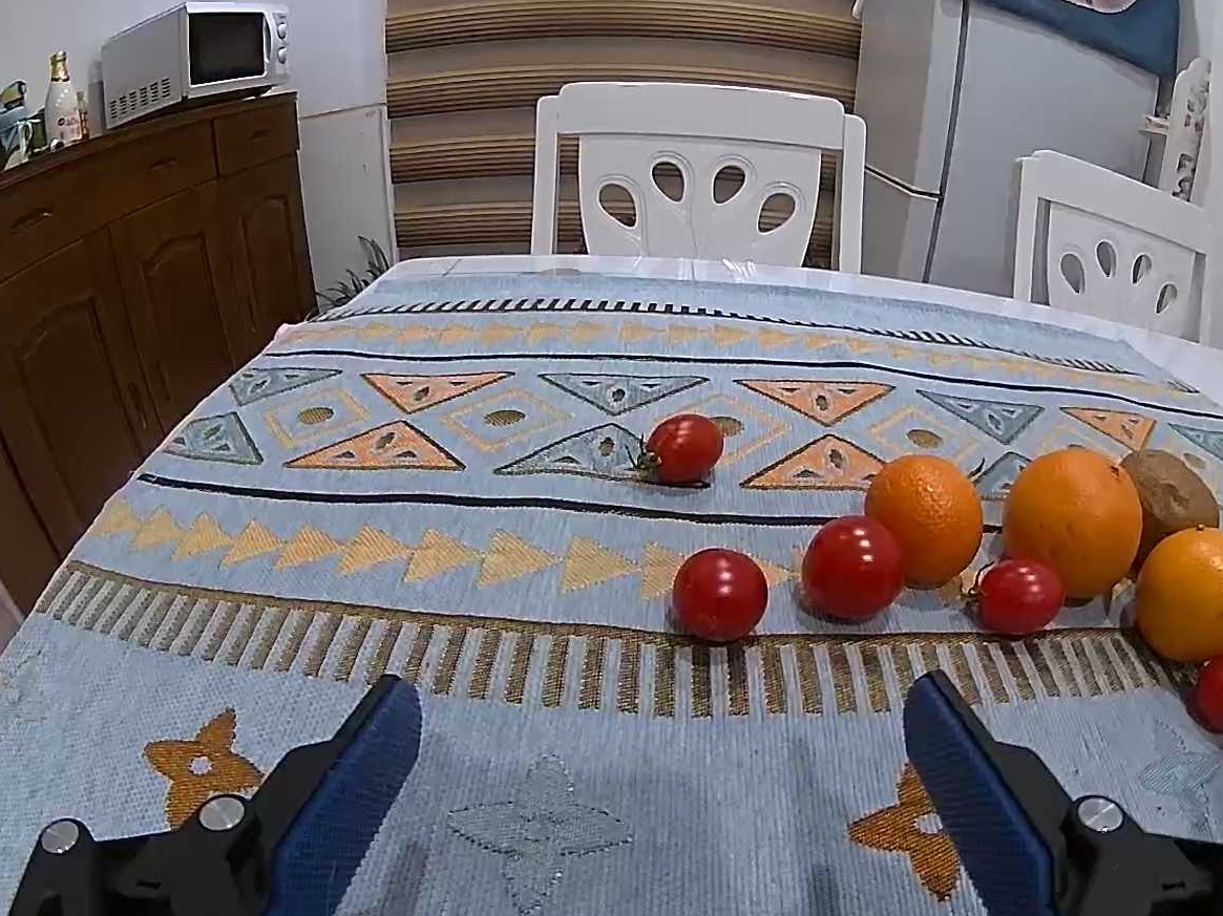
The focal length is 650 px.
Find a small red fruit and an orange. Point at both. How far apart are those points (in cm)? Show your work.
Small red fruit: at (718, 584), depth ≈ 18.6 cm
Orange: at (928, 504), depth ≈ 20.3 cm
Difference across the image ≈ 7.6 cm
Depth difference = 20.3 − 18.6 = 1.7 cm
Straight-line distance = √(difference across the image² + depth difference²) = √(7.6² + 1.7²) = 7.8 cm
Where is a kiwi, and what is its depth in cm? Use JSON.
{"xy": [1179, 499], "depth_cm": 20.5}
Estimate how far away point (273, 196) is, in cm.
130.0
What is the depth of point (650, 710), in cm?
17.5
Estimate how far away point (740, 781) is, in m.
0.158
